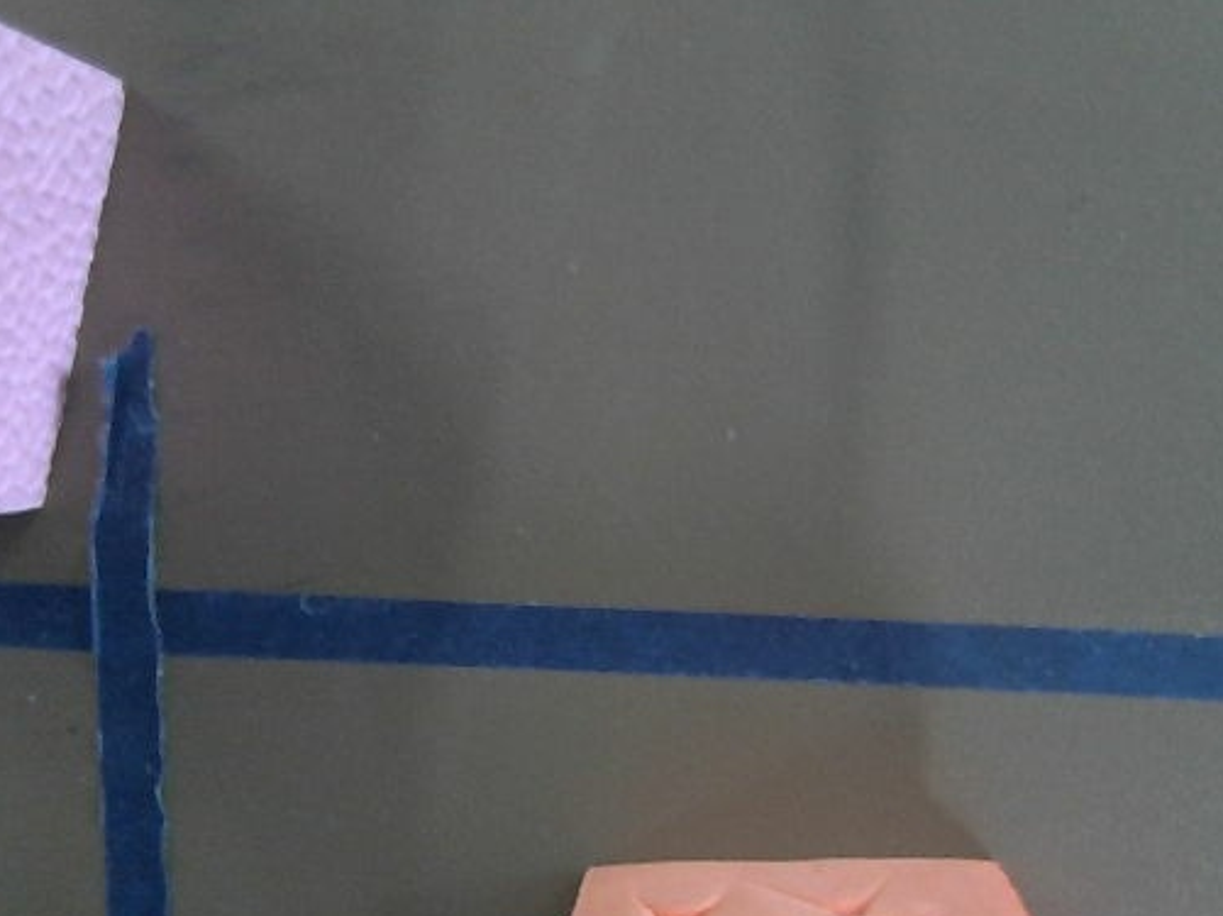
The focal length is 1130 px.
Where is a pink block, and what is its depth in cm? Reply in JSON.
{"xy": [32, 113], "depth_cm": 13.5}
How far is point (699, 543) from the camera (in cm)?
16.3
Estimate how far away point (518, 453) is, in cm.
16.1
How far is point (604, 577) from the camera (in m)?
0.163
